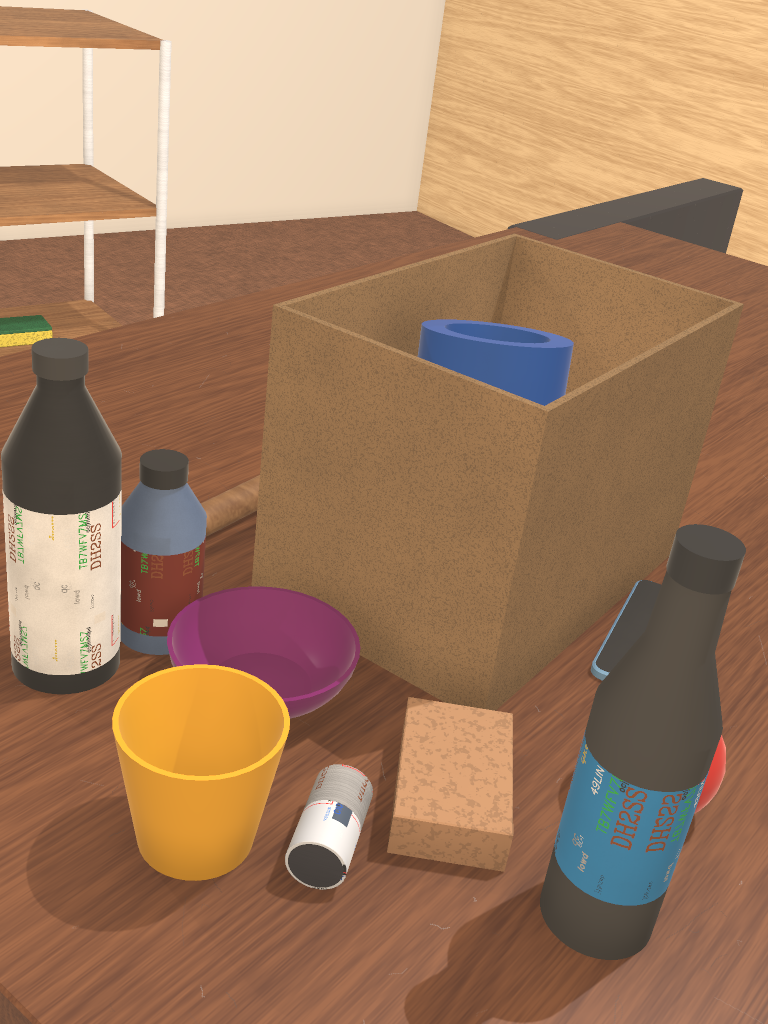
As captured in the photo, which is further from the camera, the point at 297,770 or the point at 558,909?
the point at 297,770

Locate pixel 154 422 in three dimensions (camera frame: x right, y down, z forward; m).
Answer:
(-0.212, -0.083, 1.036)

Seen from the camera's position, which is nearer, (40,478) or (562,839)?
(562,839)

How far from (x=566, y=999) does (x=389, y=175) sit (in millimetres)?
4766

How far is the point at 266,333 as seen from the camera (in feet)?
4.155

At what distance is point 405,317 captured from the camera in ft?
2.720

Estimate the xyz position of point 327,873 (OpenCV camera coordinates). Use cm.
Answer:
(-2.9, 18.6, 57.8)

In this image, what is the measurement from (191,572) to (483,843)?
254mm

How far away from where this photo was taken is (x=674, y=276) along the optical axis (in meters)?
1.672

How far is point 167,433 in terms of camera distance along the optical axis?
3.347 ft

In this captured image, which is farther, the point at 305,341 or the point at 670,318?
the point at 670,318

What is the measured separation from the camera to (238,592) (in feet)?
2.456

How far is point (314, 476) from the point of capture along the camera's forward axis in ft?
2.411

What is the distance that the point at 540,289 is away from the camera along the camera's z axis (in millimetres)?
923

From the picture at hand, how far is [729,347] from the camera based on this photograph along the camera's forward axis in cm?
84.5

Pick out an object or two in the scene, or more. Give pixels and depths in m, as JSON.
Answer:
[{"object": "box", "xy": [454, 785], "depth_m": 0.625}]

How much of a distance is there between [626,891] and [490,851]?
0.085 meters

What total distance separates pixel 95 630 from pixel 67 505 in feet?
0.301
